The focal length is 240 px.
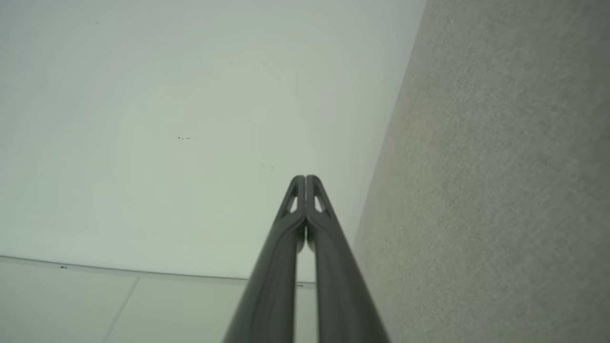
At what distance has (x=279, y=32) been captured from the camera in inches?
19.49

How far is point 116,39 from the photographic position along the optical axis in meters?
0.502

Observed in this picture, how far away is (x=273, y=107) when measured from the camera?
0.588 metres

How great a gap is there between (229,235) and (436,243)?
736 mm

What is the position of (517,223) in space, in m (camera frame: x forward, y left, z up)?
(0.143, -0.136, -0.035)

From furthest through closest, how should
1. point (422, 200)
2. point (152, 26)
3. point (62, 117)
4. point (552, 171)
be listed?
point (62, 117)
point (152, 26)
point (422, 200)
point (552, 171)

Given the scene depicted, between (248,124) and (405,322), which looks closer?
(405,322)

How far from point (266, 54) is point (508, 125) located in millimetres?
486

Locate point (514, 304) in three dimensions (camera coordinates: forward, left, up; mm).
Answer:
(142, -135, -87)

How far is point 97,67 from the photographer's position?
53.3 cm

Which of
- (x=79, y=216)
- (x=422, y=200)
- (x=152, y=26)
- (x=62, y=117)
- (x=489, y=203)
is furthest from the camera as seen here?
(x=79, y=216)

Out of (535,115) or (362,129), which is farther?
(362,129)

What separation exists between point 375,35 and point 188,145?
1.790 ft

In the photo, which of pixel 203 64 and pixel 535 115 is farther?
pixel 203 64

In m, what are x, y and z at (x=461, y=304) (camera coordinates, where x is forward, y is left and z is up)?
(0.186, -0.130, -0.112)

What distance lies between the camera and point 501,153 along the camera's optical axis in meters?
0.157

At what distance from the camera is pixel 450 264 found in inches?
7.97

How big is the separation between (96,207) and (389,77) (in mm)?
1005

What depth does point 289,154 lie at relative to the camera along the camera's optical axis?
0.662 meters

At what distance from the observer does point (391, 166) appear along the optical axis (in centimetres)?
35.7

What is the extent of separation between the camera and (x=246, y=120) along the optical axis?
60.7cm

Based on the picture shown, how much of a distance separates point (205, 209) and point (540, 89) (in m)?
0.811

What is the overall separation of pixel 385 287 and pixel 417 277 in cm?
10.7
